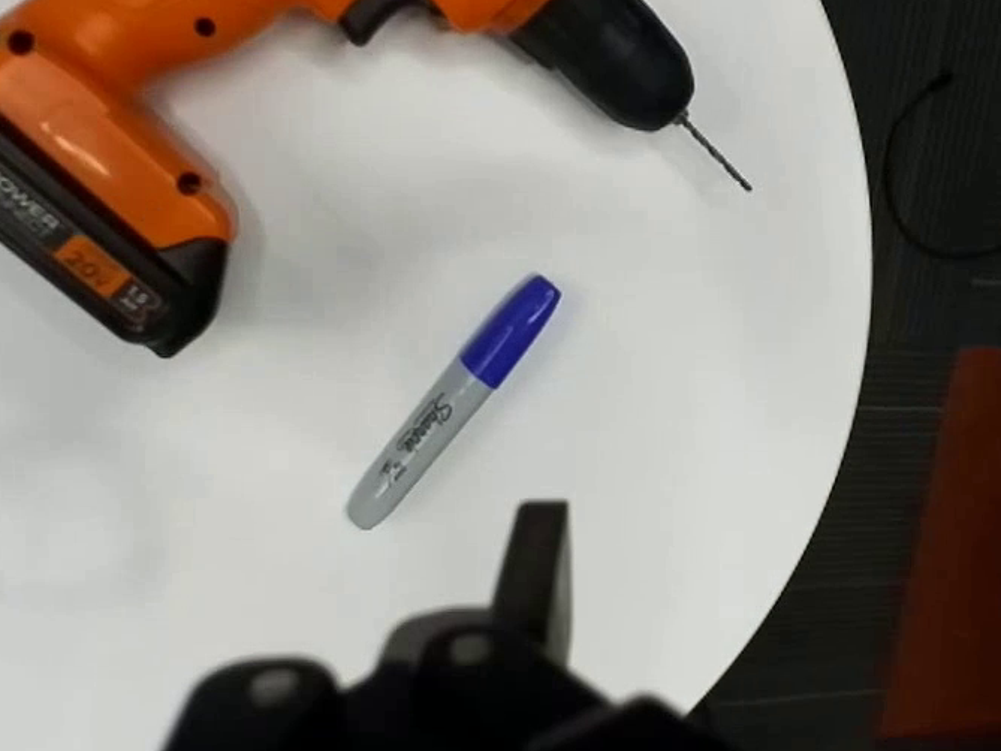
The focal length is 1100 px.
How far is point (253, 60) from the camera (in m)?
0.410
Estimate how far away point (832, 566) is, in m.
1.574
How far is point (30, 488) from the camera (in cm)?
44.3
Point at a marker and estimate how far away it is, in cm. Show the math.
Pixel: (452, 398)
Edge pixels: (350, 519), (552, 284)
Size in the image = √((552 − 350)² + (519 − 284)²) = 310 px
Actual size ≈ 13.5 cm
Depth = focal length × actual size ÷ size in the image = 1100 × 13.5 ÷ 310 = 47.9 cm
